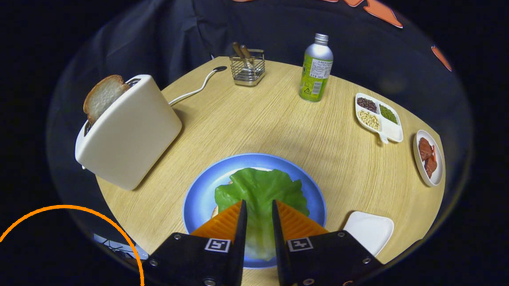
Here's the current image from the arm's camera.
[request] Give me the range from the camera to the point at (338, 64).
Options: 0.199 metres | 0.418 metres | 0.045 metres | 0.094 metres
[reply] 0.418 metres
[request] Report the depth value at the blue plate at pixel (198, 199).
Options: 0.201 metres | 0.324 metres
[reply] 0.201 metres
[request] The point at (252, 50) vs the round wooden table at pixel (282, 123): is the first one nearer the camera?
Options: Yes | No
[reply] No
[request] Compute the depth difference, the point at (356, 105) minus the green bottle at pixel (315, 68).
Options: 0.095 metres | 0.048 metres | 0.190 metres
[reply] 0.048 metres
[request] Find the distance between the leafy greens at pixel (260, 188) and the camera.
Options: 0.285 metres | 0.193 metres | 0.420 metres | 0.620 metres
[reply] 0.193 metres
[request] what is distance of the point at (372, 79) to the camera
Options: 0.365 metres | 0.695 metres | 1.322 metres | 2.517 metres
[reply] 0.365 metres
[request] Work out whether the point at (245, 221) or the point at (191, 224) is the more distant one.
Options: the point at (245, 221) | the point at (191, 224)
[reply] the point at (191, 224)
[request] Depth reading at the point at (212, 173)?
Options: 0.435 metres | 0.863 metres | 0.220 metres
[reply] 0.220 metres
